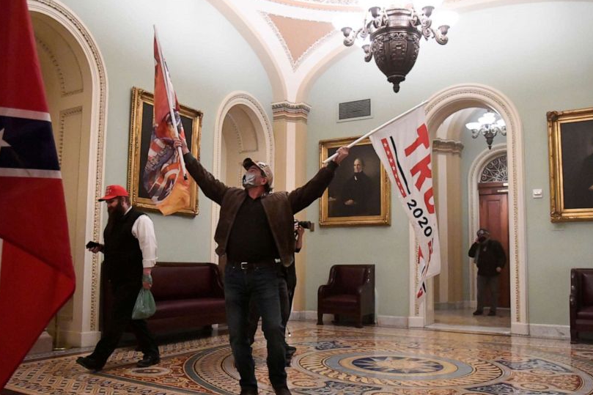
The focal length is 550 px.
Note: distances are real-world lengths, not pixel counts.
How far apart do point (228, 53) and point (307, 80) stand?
5.63ft

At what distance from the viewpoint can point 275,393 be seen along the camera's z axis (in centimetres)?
382

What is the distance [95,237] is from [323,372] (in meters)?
3.25

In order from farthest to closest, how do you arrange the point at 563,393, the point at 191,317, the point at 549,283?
the point at 549,283
the point at 191,317
the point at 563,393

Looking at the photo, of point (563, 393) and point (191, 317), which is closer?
point (563, 393)

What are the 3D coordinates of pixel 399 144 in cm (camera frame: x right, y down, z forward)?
(84, -43, 450)

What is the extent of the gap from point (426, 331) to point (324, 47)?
206 inches

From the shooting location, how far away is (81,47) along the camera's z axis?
6487 millimetres

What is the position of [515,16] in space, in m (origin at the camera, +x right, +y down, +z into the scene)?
(3.40, -2.81, 8.74)

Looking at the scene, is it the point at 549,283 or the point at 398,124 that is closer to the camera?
the point at 398,124

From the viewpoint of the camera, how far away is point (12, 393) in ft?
12.9

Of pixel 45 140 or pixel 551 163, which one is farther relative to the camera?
pixel 551 163

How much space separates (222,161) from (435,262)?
23.2 feet

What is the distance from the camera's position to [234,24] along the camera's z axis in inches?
365

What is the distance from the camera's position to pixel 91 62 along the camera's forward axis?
6.62 m

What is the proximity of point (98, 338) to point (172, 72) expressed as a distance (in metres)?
3.83

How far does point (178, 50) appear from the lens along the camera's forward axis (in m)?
8.01

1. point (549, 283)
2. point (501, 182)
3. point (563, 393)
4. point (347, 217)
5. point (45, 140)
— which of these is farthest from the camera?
point (501, 182)

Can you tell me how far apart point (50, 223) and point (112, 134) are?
18.7 ft

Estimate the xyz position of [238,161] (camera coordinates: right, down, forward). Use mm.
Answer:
(-1080, -666, 10113)

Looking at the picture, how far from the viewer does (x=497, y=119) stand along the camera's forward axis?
11.9m

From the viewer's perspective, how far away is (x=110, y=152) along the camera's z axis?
6813 millimetres

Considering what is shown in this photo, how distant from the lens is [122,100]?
7.04m
